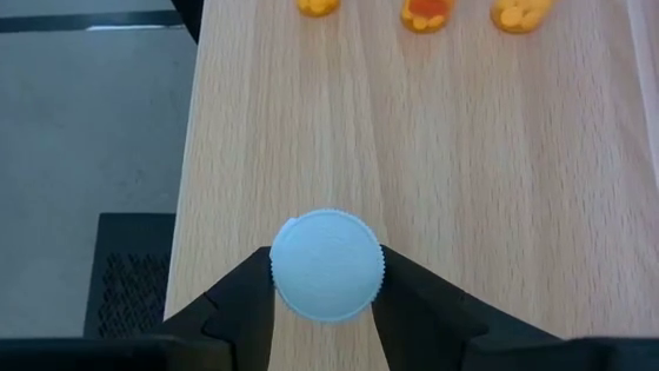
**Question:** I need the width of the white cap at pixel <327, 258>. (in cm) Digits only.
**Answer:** 2.5

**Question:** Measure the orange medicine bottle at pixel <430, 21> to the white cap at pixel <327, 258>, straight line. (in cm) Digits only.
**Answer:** 13.5

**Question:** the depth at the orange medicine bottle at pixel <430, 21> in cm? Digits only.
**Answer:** 16.8

